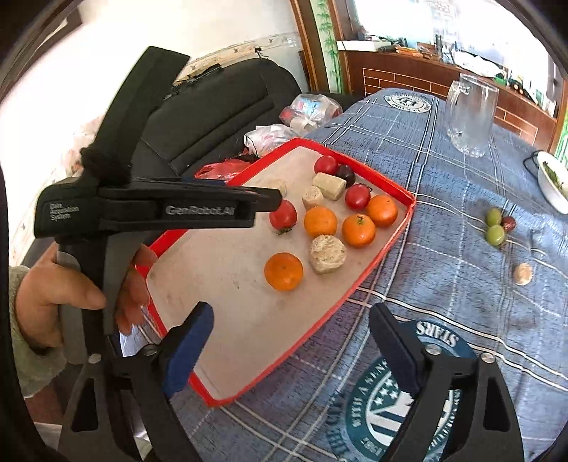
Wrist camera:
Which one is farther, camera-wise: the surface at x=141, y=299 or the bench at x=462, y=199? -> bench at x=462, y=199
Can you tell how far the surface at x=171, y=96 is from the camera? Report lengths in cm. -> 72.0
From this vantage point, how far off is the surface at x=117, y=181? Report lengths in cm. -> 7.5
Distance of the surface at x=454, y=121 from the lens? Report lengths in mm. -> 262
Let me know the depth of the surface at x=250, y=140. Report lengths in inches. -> 32.1
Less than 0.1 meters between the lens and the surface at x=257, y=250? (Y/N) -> N
